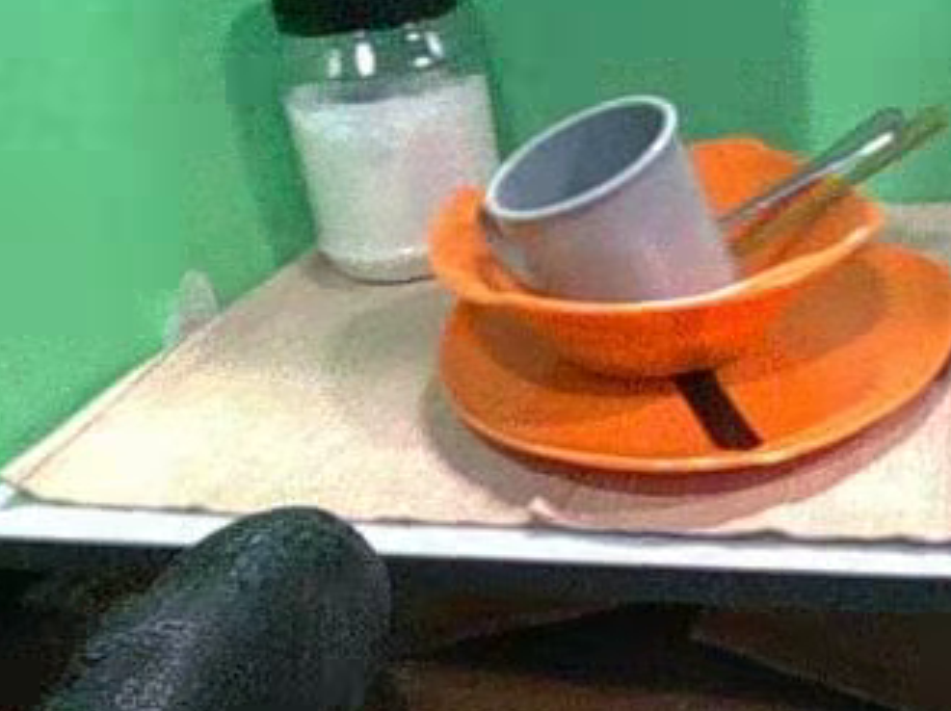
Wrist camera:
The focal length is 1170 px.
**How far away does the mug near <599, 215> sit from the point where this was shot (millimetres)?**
About 424mm.

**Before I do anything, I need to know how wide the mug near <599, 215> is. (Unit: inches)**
It's about 3.2in across.

